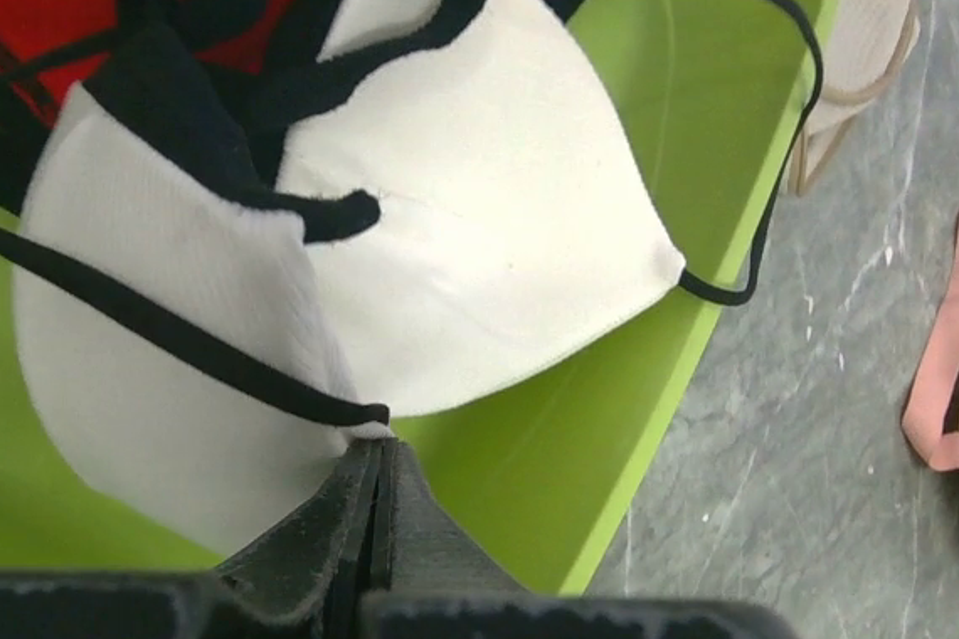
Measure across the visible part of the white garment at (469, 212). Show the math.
True span ≈ 9.2 cm
Edges: (400, 59), (540, 369)
Apparent span = √((540 - 400)² + (369 - 59)²) = 340 px
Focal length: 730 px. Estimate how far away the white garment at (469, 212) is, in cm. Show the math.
Depth = focal length · true span / apparent span = 730 · 9.2 / 340 = 19.8 cm
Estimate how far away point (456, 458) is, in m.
0.261
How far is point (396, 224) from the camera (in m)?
0.176
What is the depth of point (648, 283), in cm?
22.0
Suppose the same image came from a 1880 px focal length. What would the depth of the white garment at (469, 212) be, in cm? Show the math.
Depth = focal length · true span / apparent span = 1880 · 9.2 / 340 = 50.9 cm
